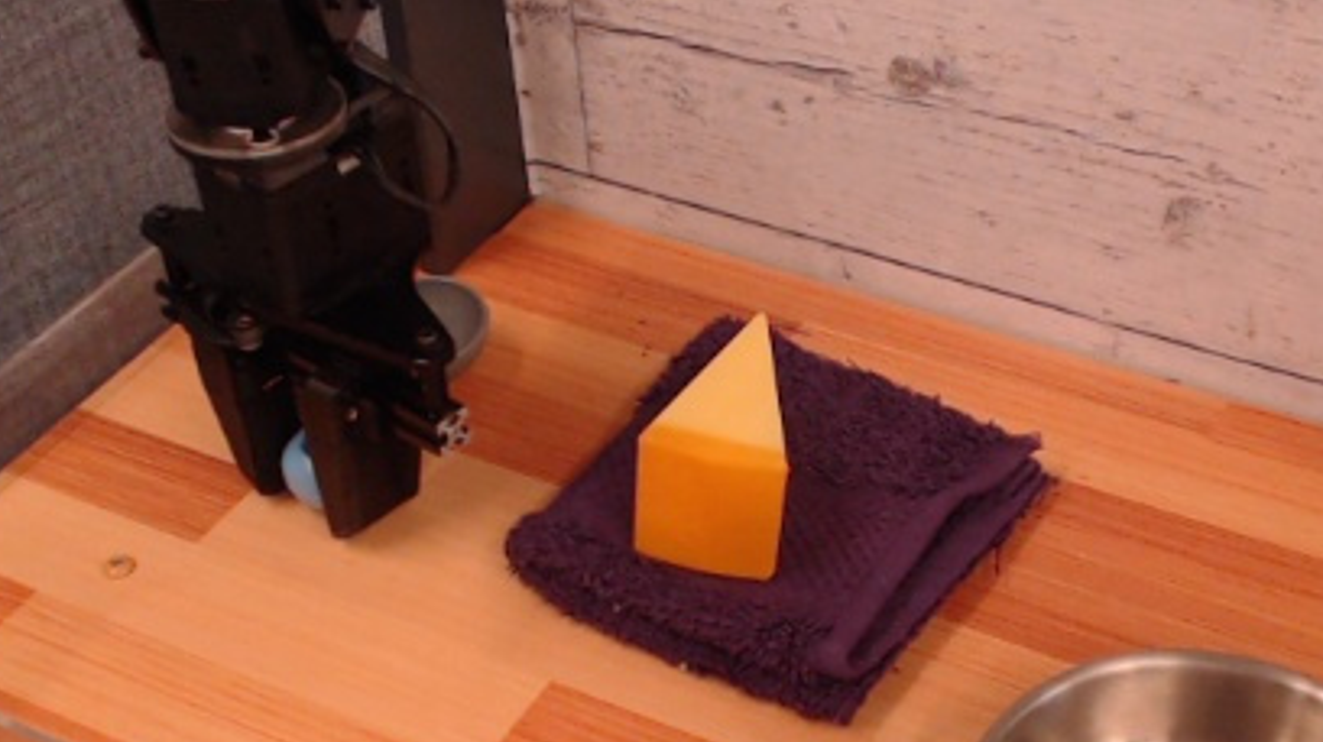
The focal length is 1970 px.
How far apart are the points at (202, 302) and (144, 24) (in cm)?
8.2
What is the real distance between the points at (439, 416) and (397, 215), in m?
0.053
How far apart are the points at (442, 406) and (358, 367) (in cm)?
2.2
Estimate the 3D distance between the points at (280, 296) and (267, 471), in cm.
7.0
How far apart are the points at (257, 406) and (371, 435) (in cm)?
4.5
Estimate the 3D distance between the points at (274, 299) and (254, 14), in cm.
7.0
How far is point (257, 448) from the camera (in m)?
0.511
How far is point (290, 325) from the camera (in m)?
0.465
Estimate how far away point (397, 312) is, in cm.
46.5
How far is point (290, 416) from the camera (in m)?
0.516
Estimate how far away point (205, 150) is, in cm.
43.2
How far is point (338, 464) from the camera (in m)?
0.481
